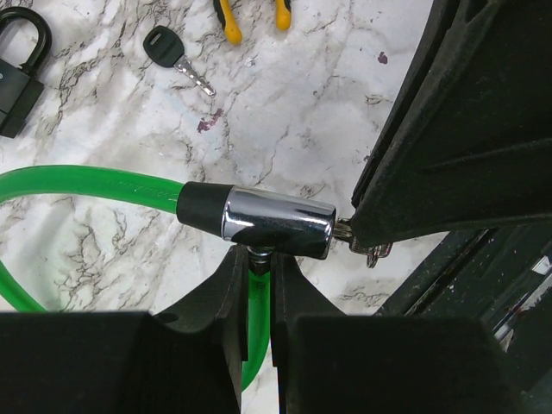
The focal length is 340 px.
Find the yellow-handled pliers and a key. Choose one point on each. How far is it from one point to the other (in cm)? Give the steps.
Yellow-handled pliers: pixel (280, 17), depth ≈ 24.5 cm
Key: pixel (164, 47), depth ≈ 25.2 cm
Offset across the image ≈ 8.9 cm
Depth offset = 25.2 - 24.5 = 0.7 cm
Distance = sqrt(offset across the image^2 + depth offset^2) = sqrt(8.9^2 + 0.7^2) = 8.9 cm
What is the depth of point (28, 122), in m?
0.26
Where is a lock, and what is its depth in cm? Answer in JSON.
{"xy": [21, 90], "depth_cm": 23.5}
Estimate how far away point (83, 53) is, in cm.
25.5
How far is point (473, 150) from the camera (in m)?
0.09
